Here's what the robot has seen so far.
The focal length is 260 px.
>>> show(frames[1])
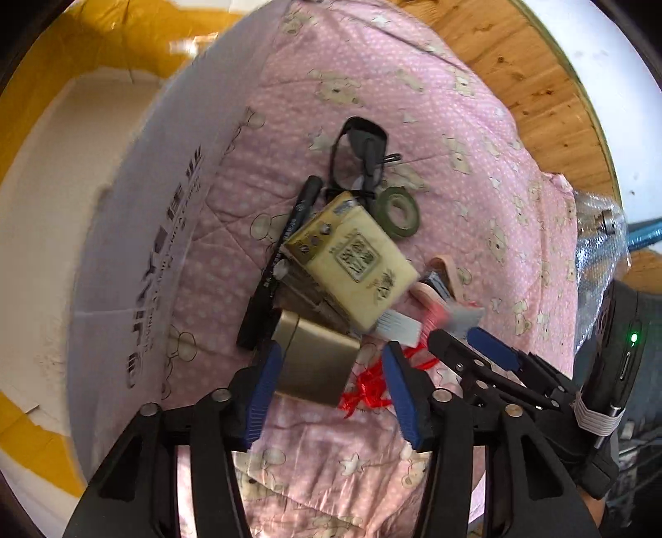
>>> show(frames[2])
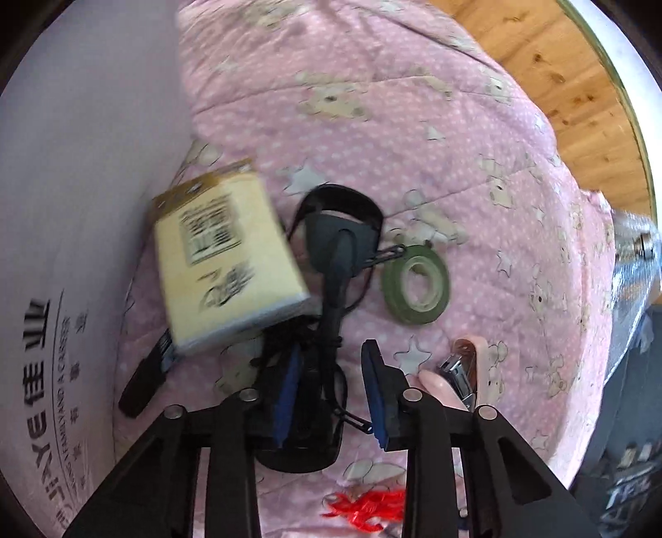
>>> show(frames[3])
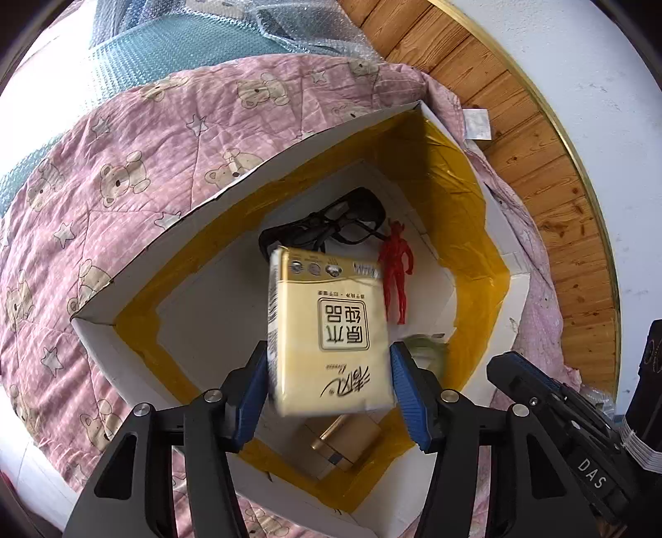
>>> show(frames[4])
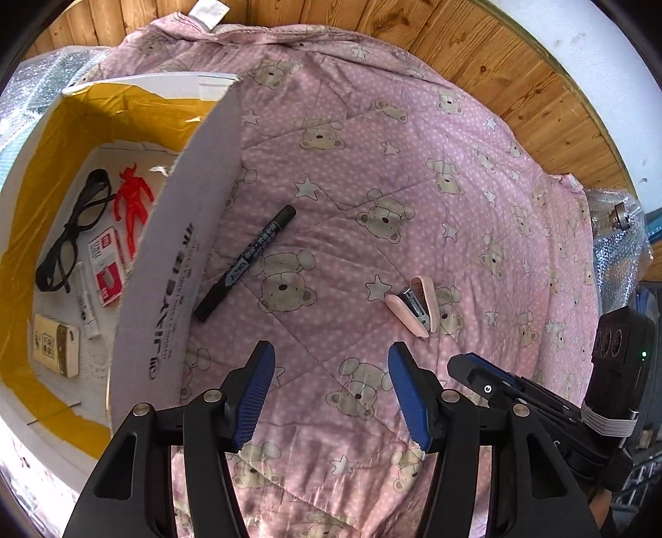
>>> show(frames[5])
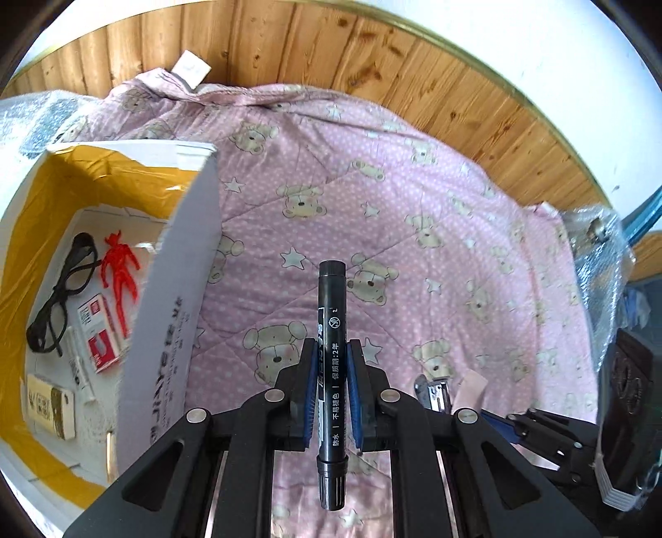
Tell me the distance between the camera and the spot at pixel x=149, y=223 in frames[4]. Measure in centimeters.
It's roughly 9.3 cm from the lens.
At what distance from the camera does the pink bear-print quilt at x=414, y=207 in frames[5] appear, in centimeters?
It's about 34.9 cm away.
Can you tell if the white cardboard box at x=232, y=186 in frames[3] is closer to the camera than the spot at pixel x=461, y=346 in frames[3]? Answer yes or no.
Yes.
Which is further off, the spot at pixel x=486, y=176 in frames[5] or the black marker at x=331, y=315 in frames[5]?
My answer is the spot at pixel x=486, y=176 in frames[5].
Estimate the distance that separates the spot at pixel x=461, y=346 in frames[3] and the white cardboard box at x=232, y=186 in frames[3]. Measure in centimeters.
My estimate is 24.3 cm.
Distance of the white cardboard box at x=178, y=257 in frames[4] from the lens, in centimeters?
Its depth is about 13.8 cm.
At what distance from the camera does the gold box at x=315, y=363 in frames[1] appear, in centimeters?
Close to 13.4 cm.
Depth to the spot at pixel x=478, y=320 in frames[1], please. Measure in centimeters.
20.5 cm, roughly.
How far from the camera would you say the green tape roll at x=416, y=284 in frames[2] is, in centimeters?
I'd estimate 15.2 cm.
